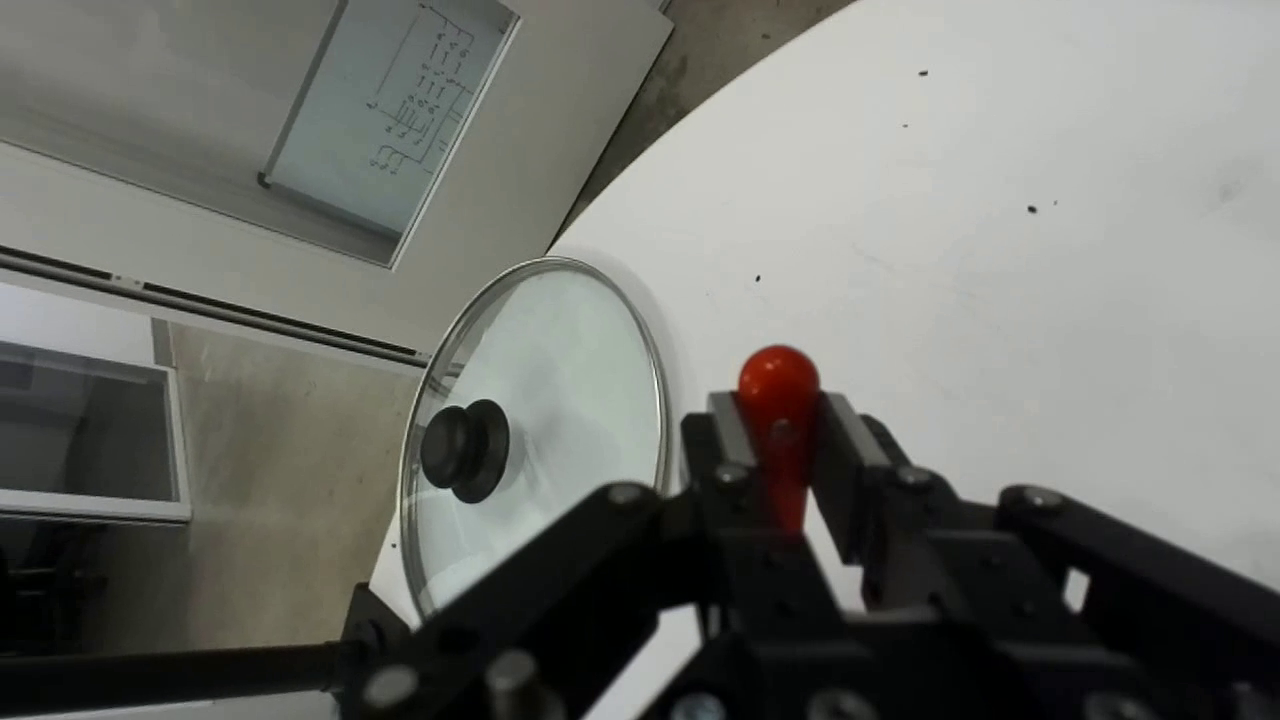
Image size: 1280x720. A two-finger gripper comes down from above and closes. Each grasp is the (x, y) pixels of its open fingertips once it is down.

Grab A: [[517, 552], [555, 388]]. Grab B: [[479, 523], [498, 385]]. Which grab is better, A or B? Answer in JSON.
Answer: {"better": "B", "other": "misses"}

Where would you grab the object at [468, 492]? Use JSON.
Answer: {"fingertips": [[476, 393], [497, 517]]}

